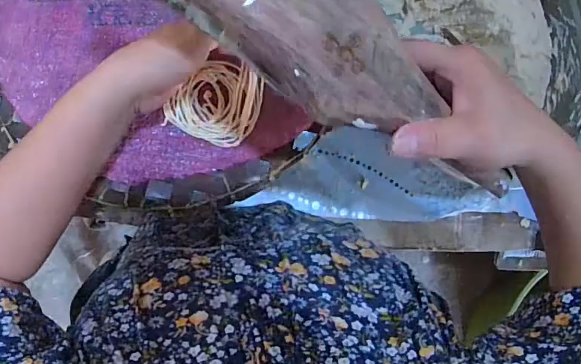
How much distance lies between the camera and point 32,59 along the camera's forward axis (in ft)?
1.208

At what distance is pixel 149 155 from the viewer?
37.9 cm

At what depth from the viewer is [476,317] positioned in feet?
4.458

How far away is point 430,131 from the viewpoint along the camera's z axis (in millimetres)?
242

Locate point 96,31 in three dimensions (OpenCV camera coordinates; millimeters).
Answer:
(-178, -140, 384)

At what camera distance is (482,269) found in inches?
52.99

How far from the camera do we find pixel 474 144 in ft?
0.806

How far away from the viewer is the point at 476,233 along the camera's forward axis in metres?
0.637

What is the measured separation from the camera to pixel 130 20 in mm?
392

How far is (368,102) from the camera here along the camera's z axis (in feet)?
0.773
